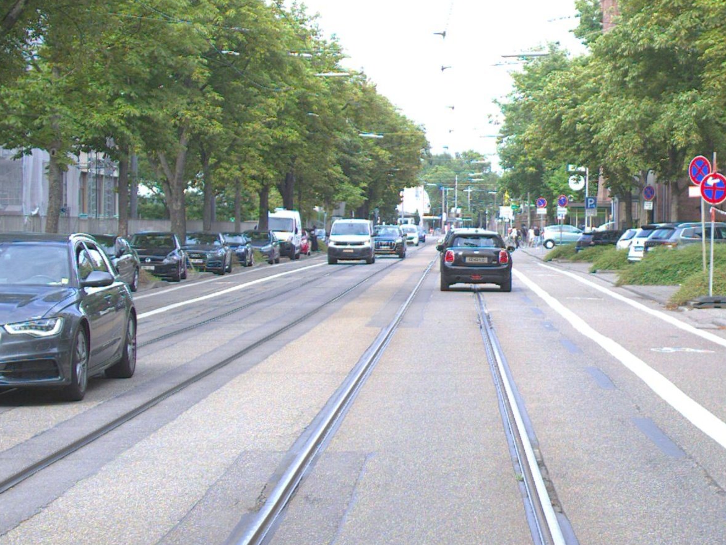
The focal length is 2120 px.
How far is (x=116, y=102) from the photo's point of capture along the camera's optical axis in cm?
5050

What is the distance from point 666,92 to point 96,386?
184 ft

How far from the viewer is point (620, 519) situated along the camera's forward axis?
11002 millimetres

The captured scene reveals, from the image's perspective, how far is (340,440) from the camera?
50.5ft

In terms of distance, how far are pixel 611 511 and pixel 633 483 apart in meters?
1.24

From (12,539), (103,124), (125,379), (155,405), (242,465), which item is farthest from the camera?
(103,124)

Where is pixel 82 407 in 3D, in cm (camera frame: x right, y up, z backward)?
(-234, -112, -1780)

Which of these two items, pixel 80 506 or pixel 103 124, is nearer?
pixel 80 506

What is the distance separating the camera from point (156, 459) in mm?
13708

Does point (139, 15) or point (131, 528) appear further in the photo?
point (139, 15)

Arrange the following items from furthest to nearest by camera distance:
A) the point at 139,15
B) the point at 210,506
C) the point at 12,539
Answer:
the point at 139,15 > the point at 210,506 > the point at 12,539

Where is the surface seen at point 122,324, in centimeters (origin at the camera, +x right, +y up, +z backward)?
(-219, -47, -1947)

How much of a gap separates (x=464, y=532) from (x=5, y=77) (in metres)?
28.8

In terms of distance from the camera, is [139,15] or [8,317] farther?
[139,15]

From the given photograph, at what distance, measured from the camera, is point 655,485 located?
41.2ft

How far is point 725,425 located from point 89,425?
4.95 meters

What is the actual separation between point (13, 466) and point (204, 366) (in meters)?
9.68

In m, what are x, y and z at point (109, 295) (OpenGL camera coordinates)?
(-2.29, -0.21, -19.26)

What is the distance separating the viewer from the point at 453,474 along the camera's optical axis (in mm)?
13018

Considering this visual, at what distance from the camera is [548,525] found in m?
10.8

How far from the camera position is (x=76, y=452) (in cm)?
1426

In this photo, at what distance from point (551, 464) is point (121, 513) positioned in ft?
12.2

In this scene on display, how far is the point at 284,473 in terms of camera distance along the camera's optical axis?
13.1 m
